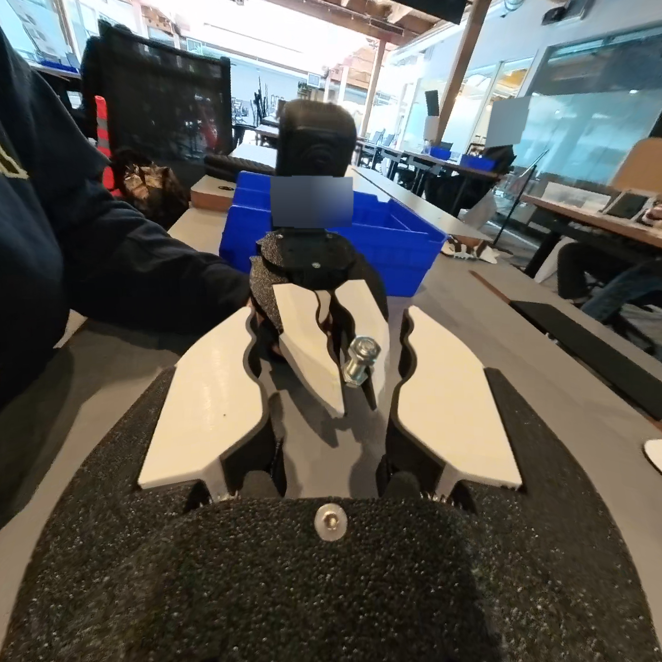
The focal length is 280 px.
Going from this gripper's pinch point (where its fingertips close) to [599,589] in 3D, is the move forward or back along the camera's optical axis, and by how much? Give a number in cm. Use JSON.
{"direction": "back", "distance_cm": 9.9}

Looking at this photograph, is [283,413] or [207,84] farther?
[207,84]

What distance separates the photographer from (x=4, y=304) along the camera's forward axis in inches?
6.56

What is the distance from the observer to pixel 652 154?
4.459 ft

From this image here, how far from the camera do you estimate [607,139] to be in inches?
137.81

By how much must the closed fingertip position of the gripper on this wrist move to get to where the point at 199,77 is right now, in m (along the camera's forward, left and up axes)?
(0.984, 0.534, 1.017)

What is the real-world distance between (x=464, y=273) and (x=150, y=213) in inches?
40.21

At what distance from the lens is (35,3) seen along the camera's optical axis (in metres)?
3.096

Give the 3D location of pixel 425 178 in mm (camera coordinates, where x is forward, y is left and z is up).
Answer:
(3585, -1222, 1965)

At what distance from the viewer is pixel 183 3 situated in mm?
4612

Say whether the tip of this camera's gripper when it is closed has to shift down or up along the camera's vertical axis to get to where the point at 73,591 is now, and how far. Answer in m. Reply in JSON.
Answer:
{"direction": "down", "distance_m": 0.052}

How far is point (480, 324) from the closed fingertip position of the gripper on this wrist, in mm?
348

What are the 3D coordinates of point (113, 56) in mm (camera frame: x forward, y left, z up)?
(1014, 795, 1001)

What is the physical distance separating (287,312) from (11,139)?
9.97 inches

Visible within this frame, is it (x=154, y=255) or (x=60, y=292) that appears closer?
(x=60, y=292)

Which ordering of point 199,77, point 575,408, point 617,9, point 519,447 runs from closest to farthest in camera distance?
point 519,447, point 575,408, point 199,77, point 617,9

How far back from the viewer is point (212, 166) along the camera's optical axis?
0.704 meters

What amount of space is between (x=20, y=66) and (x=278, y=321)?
0.955 ft

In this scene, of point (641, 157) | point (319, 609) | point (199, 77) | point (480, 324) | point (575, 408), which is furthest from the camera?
point (641, 157)

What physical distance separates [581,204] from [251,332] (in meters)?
2.392

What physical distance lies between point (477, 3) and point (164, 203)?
211.56 inches

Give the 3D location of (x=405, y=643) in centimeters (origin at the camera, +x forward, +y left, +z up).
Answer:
(3.6, -1.0, -4.1)

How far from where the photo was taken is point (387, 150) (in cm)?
420.6

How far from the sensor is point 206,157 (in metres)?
0.704

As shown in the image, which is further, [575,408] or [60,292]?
[575,408]

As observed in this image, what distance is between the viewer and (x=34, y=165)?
22.3 cm

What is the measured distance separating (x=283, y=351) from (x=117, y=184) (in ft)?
4.575
